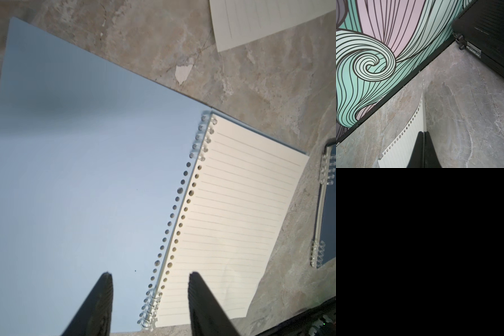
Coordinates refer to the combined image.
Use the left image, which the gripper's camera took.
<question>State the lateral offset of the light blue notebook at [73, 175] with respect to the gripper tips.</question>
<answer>Relative to the jaws, the side-to-side position of the light blue notebook at [73, 175] is 2.8 inches to the left.</answer>
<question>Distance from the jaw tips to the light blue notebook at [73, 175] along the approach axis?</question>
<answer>Projected onto the approach axis, the distance from the fingertips to the light blue notebook at [73, 175] comes to 3.6 inches.</answer>
